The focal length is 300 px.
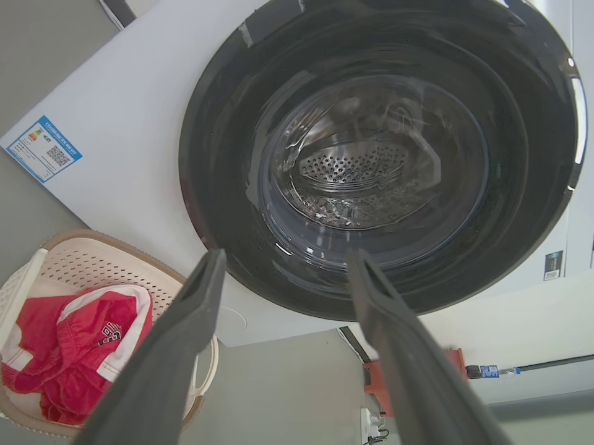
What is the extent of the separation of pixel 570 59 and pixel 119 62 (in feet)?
1.55

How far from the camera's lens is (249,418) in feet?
2.52

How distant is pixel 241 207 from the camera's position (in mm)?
444

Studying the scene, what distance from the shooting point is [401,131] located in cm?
40.9

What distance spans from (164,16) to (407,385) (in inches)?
15.12

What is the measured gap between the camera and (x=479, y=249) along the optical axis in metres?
0.44

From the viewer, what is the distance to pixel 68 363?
374mm

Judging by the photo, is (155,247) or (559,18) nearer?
(559,18)

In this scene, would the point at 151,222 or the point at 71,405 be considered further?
the point at 151,222

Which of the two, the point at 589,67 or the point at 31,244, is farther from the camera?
the point at 31,244

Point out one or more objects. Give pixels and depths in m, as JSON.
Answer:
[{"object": "basket", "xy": [74, 260], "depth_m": 0.430}]

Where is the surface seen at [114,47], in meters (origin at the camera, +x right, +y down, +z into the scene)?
(-0.209, -0.200, 0.326)

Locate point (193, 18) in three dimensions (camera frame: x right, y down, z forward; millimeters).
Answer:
(-108, -214, 302)

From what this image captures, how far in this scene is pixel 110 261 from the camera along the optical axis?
448 millimetres

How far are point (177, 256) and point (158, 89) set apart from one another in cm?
29.6

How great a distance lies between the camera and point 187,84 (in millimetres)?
345

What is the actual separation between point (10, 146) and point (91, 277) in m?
0.23

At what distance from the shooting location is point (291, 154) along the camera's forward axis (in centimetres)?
43.3
